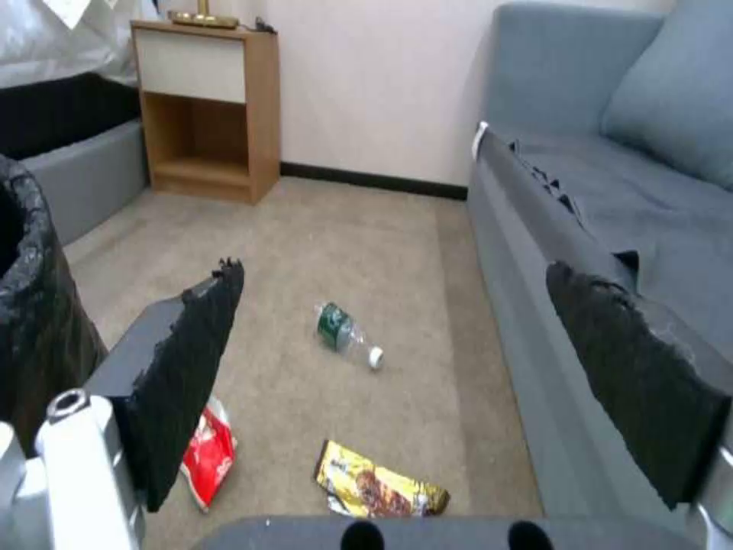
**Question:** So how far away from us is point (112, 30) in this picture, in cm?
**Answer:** It's 111.0 cm away.

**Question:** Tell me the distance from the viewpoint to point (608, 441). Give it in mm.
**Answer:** Estimated at 389 mm.

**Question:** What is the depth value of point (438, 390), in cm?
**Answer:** About 75.0 cm from the camera.

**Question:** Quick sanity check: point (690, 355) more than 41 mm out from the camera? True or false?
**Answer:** True.

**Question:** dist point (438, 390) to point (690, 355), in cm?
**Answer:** About 69.5 cm apart.

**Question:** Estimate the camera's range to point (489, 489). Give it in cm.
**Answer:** I'd say 59.4 cm.

